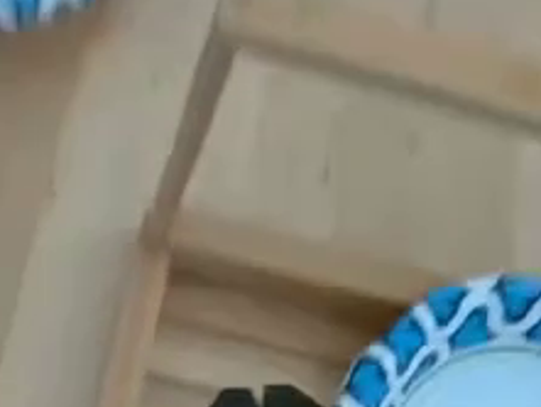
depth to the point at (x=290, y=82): 0.43 metres.
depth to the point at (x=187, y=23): 0.43 metres.
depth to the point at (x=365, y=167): 0.42 metres.
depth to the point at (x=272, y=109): 0.42 metres.
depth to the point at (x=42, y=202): 0.36 metres.
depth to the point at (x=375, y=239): 0.40 metres.
